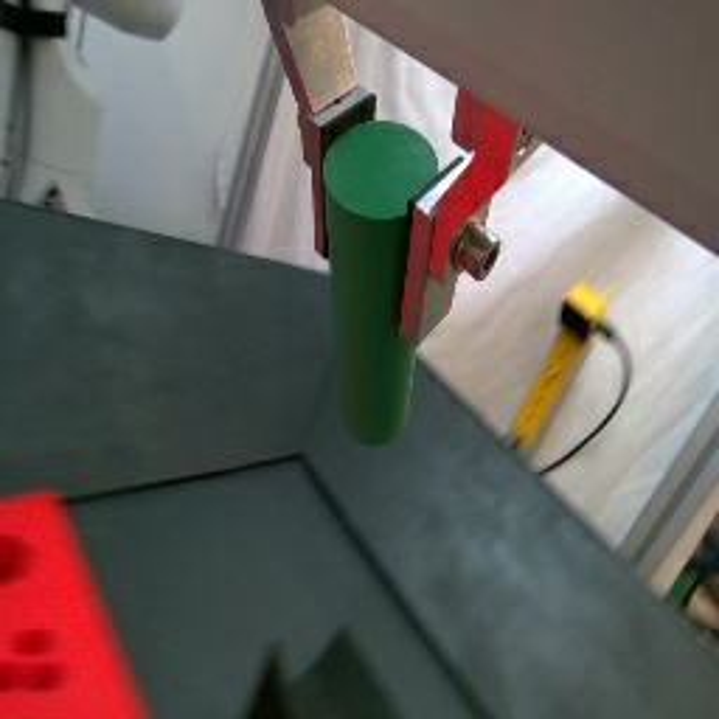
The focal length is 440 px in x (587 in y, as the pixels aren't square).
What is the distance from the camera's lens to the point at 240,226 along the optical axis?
41.35 inches

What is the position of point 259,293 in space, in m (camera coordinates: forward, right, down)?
(0.591, -0.123, -0.070)

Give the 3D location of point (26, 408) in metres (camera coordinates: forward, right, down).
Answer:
(0.382, -0.285, 0.030)

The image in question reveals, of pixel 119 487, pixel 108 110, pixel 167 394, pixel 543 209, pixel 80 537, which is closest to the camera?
pixel 80 537

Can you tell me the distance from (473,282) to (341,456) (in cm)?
29.1

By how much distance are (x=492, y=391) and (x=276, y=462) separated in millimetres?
332

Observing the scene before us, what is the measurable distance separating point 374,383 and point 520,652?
1.354 feet

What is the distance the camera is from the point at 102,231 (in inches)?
17.63

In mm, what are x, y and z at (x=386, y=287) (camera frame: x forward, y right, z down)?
(133, 11, -17)

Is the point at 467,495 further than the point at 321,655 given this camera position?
Yes

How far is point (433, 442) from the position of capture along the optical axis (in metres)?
0.590

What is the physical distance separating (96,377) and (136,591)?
0.159 metres

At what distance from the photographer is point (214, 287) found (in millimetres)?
538

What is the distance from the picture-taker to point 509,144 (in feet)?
0.310

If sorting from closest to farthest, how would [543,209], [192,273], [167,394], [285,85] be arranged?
[167,394], [192,273], [543,209], [285,85]

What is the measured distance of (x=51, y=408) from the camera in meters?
0.397

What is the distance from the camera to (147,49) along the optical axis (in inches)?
33.34

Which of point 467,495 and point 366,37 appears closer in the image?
point 467,495

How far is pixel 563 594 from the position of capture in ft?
1.585

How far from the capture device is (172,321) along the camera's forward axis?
49.3 cm

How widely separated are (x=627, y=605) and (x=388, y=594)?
25.8cm

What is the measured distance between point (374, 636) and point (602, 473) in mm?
351

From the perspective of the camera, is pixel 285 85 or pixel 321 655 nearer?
pixel 321 655
